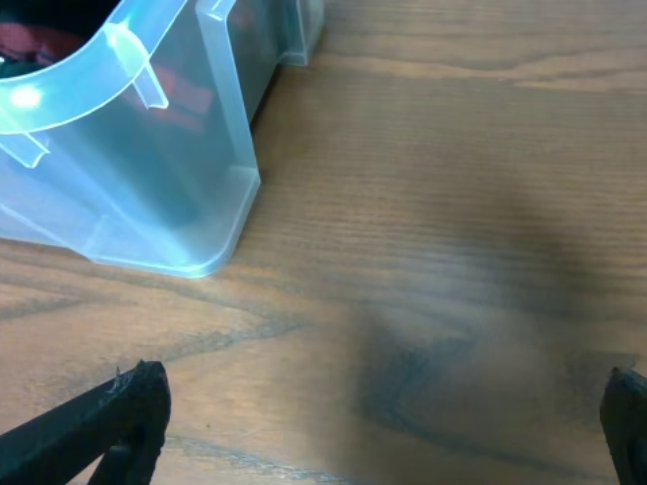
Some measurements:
How far do the fingertips need to slide left or right to match up with the plaid garment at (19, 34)? A rough figure will do. 7 inches left.
How much more must the gripper move forward for its fingers to be level with the plaid garment? A rough figure will do. 6 inches.
